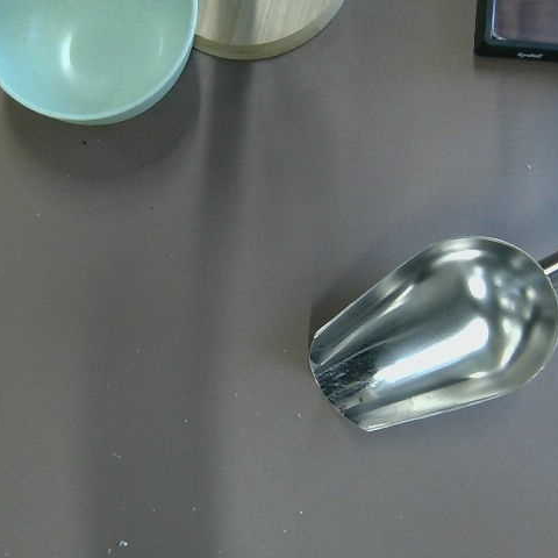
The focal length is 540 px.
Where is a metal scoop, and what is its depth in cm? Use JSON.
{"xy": [441, 336], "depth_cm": 33.3}
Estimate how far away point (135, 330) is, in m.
0.362
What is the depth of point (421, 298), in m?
0.332
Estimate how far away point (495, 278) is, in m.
0.324
